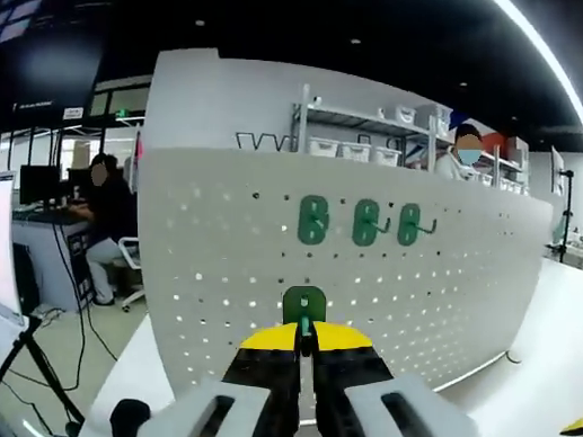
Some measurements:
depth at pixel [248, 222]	20.6 centimetres
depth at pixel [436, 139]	221.0 centimetres
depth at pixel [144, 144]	226.2 centimetres
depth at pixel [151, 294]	20.6 centimetres
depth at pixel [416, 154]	282.4 centimetres
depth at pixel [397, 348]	25.6 centimetres
